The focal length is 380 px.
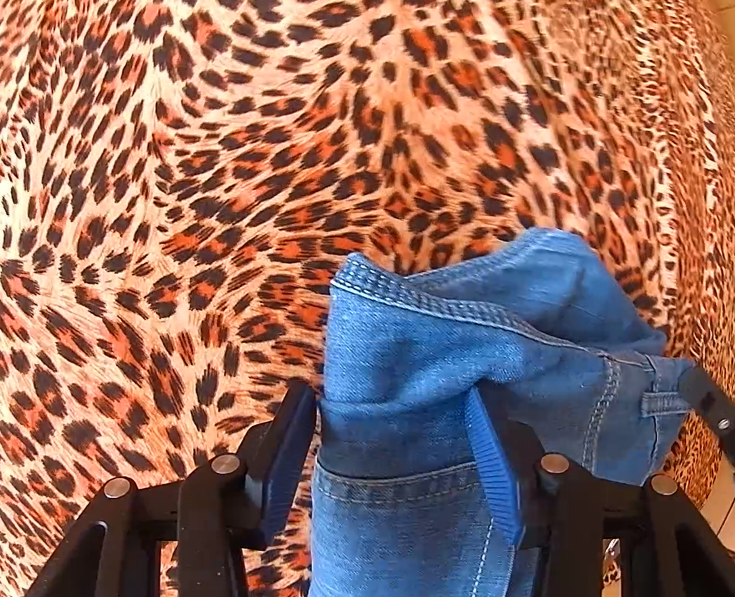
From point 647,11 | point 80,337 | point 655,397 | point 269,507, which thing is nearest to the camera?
point 269,507

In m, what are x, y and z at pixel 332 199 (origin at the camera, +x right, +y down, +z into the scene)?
(-0.012, -0.035, 0.133)

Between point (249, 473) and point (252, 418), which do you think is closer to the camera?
point (249, 473)

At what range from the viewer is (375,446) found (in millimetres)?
108

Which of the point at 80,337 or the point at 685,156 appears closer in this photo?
the point at 80,337

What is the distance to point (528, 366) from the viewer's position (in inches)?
4.56

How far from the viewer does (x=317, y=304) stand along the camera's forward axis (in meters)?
0.13

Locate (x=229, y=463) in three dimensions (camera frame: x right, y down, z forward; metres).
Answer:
(-0.031, 0.036, 0.076)

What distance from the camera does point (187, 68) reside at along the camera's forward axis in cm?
11.0

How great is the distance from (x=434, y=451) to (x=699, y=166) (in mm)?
334

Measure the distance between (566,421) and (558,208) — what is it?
0.10 m

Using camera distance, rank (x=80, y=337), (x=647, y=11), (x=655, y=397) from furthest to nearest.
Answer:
(x=647, y=11), (x=655, y=397), (x=80, y=337)

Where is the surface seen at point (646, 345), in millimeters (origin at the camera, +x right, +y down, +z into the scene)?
(158, 28, 176)

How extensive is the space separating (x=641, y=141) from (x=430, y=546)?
0.27m

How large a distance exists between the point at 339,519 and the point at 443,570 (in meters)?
0.05

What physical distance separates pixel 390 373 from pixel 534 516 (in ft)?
0.19

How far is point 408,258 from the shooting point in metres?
0.14

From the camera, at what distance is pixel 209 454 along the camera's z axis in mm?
125

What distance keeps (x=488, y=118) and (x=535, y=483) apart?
14.6 cm

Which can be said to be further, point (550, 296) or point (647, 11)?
point (647, 11)

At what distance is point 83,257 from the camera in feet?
0.35

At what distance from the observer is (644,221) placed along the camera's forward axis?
0.20 metres

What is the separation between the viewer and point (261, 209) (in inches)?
4.91
